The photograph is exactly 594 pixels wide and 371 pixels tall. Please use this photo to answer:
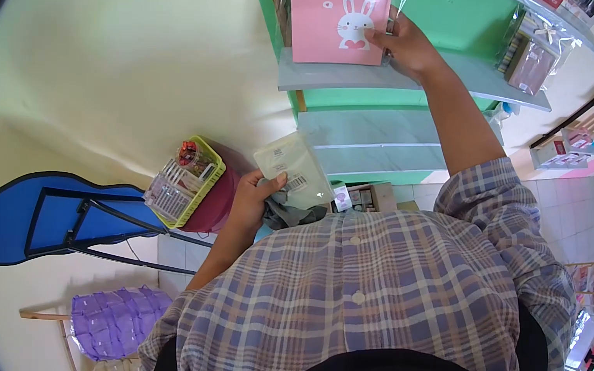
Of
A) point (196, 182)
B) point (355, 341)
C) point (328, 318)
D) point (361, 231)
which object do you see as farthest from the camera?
point (196, 182)

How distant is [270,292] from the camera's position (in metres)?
0.21

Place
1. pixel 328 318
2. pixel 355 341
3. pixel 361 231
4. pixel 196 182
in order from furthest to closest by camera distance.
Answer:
pixel 196 182
pixel 361 231
pixel 328 318
pixel 355 341

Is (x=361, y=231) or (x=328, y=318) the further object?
(x=361, y=231)

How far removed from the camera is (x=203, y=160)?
72.4cm

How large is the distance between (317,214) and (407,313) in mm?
281

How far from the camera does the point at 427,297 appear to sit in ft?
0.52

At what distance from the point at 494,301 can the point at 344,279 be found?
0.14m

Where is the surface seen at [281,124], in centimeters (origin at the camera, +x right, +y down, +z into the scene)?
(-4.7, -17.6, 67.1)

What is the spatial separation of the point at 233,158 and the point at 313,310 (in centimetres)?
67.8

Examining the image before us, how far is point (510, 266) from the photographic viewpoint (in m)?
0.15

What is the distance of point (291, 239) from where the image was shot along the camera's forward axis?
0.28 m

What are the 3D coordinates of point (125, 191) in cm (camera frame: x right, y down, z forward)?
(-73.6, 1.9, 82.5)

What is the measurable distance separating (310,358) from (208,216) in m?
0.65

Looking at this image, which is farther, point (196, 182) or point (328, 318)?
point (196, 182)

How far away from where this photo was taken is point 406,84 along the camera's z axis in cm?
33.9

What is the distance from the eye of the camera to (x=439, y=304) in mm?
148

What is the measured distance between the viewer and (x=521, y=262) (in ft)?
0.46

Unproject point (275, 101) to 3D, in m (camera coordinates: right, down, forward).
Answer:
(-0.058, -0.221, 0.601)

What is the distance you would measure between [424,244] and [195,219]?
0.71 meters

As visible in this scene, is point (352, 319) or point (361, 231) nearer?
point (352, 319)

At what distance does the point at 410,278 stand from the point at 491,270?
7.9cm

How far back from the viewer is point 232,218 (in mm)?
391
